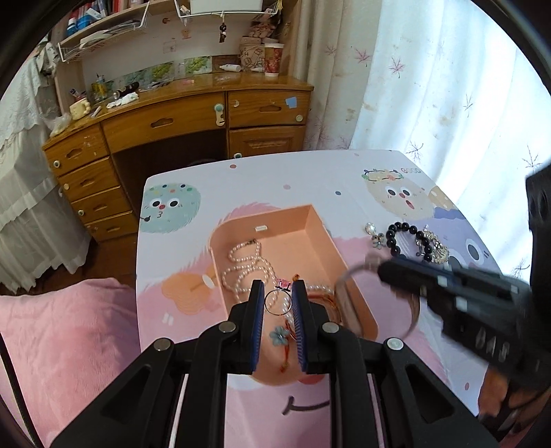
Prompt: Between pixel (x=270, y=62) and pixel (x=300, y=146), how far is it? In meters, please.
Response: 0.433 m

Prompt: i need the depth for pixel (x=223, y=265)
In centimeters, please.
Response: 24.2 cm

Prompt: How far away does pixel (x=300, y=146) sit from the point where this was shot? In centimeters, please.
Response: 91.1 cm

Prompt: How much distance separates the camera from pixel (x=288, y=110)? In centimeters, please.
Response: 75.3 cm

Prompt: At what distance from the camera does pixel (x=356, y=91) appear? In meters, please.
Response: 0.510 m

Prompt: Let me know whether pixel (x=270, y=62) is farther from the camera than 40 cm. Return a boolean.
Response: True

